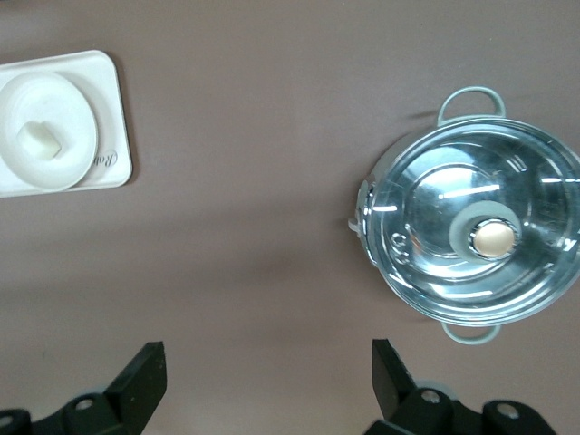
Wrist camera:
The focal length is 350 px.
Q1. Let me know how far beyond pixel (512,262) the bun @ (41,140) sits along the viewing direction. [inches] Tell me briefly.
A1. Approximately 4.8 inches.

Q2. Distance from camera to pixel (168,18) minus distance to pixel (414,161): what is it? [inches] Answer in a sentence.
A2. My estimate is 3.4 inches.

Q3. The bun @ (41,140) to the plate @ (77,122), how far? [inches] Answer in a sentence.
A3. It comes to 2.5 inches.

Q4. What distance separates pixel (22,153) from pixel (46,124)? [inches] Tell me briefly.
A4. About 3.0 inches.

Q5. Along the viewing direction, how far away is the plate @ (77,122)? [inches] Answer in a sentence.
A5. I'd say 23.4 inches.

